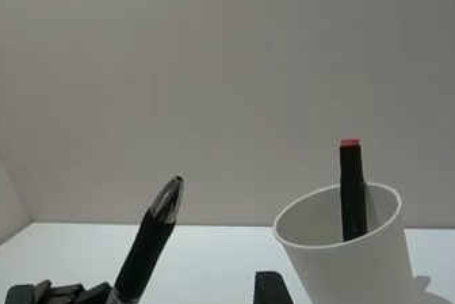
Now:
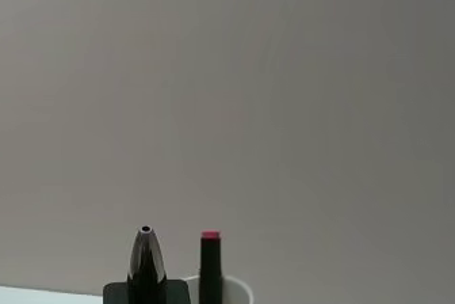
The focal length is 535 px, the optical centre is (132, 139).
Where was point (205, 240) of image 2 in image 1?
[343, 148]
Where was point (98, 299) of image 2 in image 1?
[223, 229]
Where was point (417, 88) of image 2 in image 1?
out of view
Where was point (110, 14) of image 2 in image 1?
out of view
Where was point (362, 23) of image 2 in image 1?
out of view
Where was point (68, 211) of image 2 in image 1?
[189, 145]
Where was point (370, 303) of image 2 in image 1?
out of view
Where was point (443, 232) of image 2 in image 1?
out of view
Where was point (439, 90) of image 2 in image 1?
out of view
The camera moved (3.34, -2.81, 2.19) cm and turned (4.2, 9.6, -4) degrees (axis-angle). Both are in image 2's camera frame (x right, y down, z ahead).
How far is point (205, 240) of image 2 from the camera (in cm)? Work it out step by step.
In image 1: (343, 148)
Lens distortion: small
Corrected for the turn = (343, 148) rotated by (-4.2, -9.6, 4) degrees = (243, 197)
Disparity in y = 197 - 240 = -43 px
Pixels from centre = 197 - 139 = 58 px
Depth = (focal length * move down - pixels from centre * move ahead) / disparity = (535 * (-2.81) - 58 * 2.19) / (-43) = (-1503.35 - 127.02) / (-43) = -1630.37 / (-43) = 37.9 cm
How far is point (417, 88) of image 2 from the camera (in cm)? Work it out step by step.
In image 1: out of view, so can't triangulate
Depth by eye ~ 37.5 cm
